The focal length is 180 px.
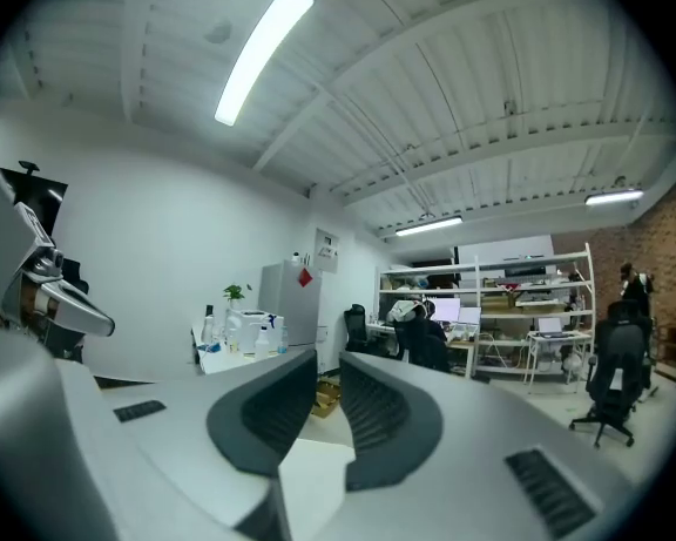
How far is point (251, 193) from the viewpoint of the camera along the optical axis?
194.4 cm

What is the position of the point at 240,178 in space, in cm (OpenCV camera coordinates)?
(-120.0, -113.7, 183.5)

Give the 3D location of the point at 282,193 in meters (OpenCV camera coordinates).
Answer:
(-0.776, -1.094, 2.274)

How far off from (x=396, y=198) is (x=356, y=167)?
3.348 feet

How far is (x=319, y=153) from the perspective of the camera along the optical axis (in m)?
1.941

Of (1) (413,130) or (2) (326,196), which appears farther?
(2) (326,196)

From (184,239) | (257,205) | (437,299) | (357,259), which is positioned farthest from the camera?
(357,259)

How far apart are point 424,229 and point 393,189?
98.2 centimetres

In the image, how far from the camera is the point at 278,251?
218.7 cm

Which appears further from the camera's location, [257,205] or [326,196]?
[326,196]

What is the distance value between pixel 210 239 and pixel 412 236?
12.870 feet

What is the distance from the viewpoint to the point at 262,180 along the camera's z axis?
2053mm

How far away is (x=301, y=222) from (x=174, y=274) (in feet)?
5.702

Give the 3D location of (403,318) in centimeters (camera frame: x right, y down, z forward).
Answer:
(66.4, 48.9, 171.6)

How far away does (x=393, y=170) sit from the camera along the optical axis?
7.086 ft

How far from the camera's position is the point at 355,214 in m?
3.241

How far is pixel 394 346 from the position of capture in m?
3.173

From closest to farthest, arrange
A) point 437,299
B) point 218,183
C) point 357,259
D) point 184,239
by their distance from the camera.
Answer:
point 184,239, point 218,183, point 437,299, point 357,259

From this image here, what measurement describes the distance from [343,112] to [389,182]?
119.0 centimetres

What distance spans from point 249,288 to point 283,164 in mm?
1827

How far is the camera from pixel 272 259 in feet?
6.954

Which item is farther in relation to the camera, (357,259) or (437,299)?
(357,259)

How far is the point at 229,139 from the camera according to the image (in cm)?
159.2
